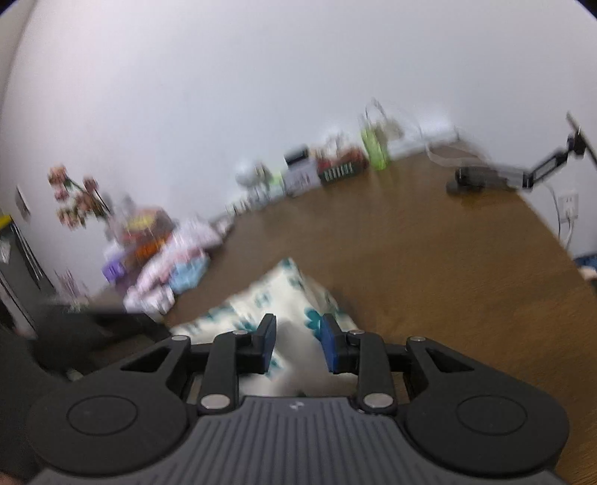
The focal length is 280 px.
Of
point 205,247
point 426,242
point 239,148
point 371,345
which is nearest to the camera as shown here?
point 371,345

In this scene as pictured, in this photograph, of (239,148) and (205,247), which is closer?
(205,247)

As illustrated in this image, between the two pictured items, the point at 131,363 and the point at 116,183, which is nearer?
the point at 131,363

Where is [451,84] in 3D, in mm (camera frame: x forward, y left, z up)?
(487, -350, 394)

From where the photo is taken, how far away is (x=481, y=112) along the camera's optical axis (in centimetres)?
49.3

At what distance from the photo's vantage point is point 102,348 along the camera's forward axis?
12.0cm

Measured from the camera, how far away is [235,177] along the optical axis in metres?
0.750

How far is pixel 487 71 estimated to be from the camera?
1.407 ft

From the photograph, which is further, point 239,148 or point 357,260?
point 239,148

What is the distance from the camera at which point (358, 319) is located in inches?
9.02

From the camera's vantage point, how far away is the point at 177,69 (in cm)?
65.8

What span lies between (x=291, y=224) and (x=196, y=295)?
0.712ft

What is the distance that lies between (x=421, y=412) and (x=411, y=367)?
3.1 centimetres

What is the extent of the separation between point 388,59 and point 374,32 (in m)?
0.079

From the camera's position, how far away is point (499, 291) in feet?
0.561

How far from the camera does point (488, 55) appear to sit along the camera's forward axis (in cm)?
40.4

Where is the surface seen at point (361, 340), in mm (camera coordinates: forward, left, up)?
(94, -21, -31)

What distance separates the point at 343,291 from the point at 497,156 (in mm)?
589

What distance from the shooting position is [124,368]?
0.207 ft

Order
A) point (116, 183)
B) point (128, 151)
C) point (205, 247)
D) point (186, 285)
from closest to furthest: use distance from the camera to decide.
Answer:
point (186, 285)
point (205, 247)
point (128, 151)
point (116, 183)

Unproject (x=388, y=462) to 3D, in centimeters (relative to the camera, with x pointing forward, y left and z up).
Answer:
(3.7, -1.5, -3.7)

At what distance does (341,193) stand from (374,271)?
0.960 ft

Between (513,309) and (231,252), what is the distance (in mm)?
503
